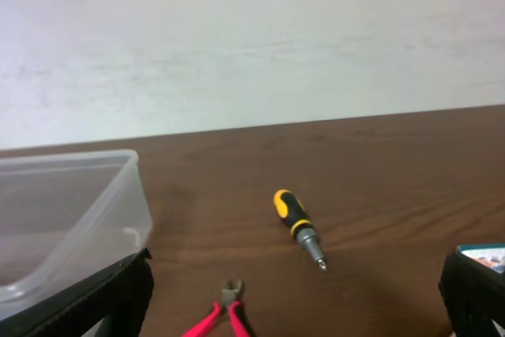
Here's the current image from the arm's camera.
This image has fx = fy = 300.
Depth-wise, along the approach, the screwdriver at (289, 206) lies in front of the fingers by 23 centimetres.
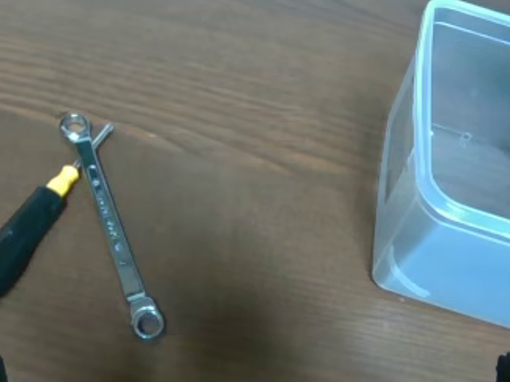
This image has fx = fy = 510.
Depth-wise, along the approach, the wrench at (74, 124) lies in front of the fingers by 26 centimetres.
